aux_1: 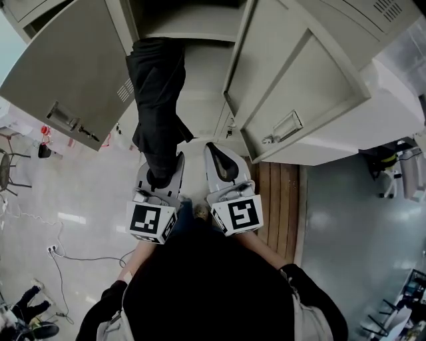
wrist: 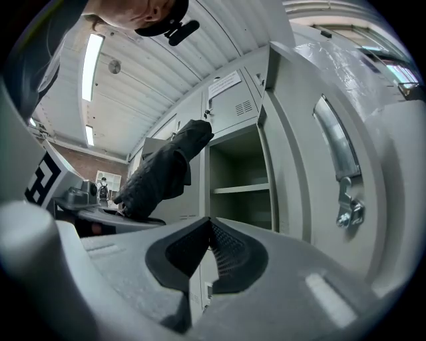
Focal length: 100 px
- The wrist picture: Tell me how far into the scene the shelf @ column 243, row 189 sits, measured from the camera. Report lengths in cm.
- 33.3 cm
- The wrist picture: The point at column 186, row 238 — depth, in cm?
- 6.8 cm
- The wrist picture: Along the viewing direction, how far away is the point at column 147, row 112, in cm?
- 176.2 cm
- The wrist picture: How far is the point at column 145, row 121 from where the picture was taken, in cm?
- 199.7 cm
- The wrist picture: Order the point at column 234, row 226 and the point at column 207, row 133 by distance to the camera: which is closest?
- the point at column 234, row 226
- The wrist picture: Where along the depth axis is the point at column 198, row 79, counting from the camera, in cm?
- 129.5 cm
